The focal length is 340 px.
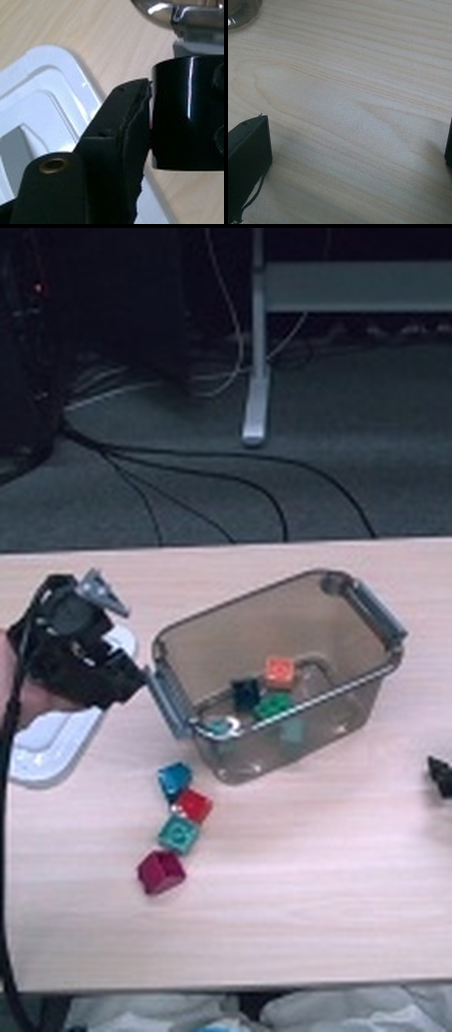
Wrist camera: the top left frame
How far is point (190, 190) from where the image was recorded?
26.8cm

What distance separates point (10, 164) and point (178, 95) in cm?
24.8

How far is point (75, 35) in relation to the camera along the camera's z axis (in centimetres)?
33.2

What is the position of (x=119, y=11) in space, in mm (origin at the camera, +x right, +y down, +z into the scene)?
(7, -94, 319)

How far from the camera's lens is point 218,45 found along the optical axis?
15.0 centimetres

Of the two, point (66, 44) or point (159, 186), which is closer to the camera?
point (159, 186)

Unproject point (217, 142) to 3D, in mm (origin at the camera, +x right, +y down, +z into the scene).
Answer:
(28, 8, 89)

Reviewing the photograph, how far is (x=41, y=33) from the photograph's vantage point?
1.136 ft

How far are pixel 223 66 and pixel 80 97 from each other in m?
0.23

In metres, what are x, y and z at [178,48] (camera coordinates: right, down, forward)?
(0.031, -0.030, 0.158)

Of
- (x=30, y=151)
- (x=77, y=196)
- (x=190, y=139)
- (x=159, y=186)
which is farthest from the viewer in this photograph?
(x=30, y=151)

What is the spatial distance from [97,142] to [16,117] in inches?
10.56

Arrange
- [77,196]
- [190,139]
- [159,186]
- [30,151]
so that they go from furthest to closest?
[30,151] → [159,186] → [190,139] → [77,196]

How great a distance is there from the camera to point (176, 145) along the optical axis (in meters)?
0.10

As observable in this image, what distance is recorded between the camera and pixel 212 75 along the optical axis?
0.09 metres

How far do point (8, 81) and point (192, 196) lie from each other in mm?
195

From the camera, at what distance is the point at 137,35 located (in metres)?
0.31

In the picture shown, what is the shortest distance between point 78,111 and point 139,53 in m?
0.07

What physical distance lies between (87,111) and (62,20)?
0.318ft

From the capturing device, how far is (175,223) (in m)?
0.27

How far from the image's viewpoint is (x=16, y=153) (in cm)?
31.7

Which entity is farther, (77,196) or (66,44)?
(66,44)
